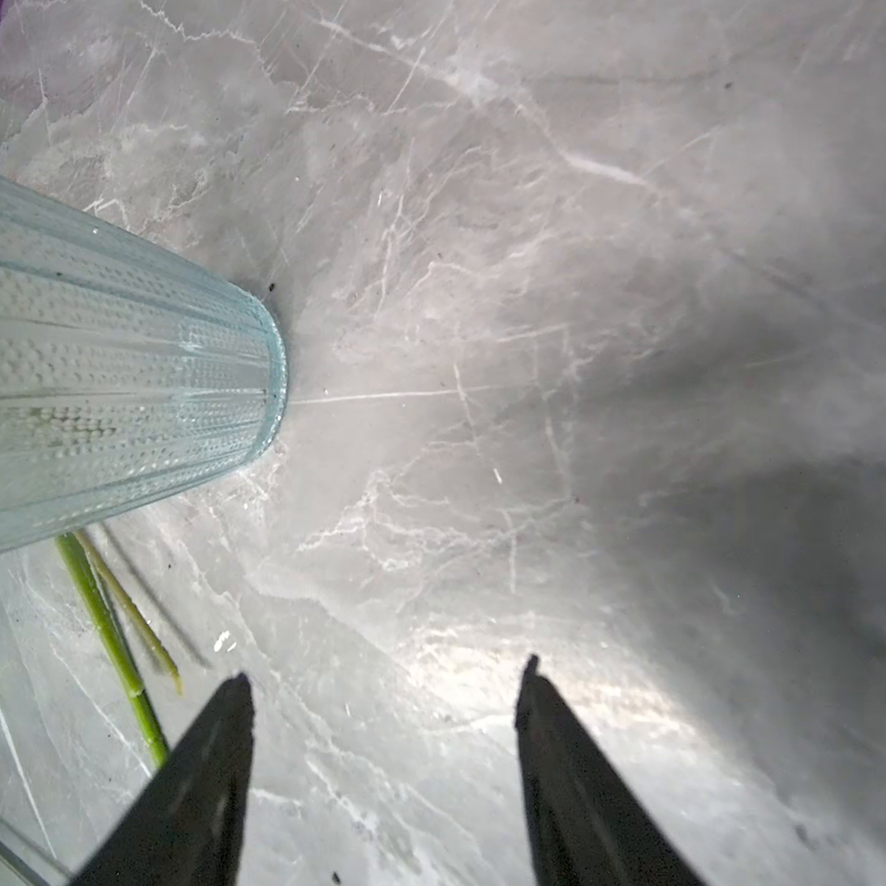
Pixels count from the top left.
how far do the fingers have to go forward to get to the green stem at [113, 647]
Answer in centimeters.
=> 11.4 centimeters.
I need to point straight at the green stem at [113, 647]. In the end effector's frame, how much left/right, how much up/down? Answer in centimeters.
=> Go 11.9 centimeters left and 12.2 centimeters down.
